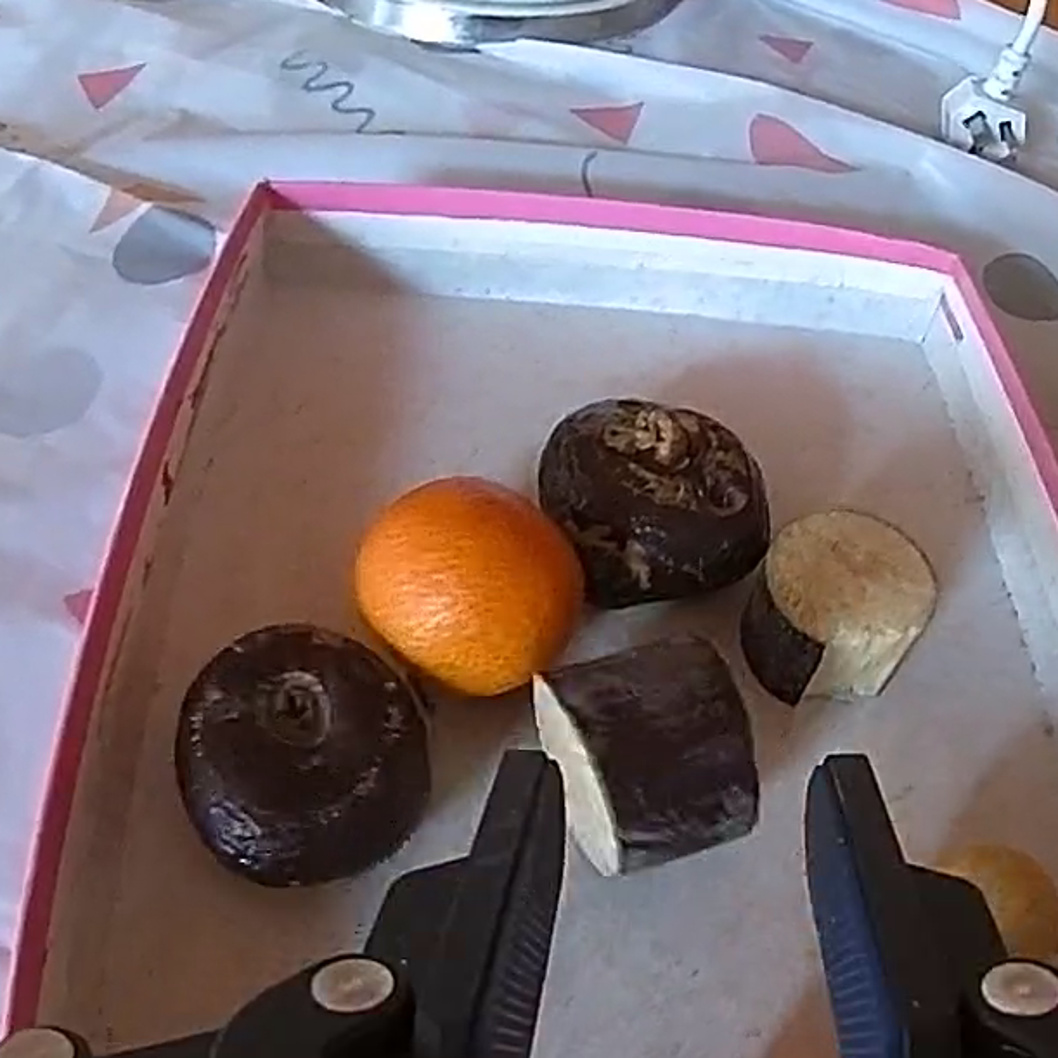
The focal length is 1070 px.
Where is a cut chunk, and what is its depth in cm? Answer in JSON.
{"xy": [664, 752], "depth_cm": 15.5}
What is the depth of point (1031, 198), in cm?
33.2
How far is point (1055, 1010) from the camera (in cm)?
7.1
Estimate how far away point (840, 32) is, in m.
0.434
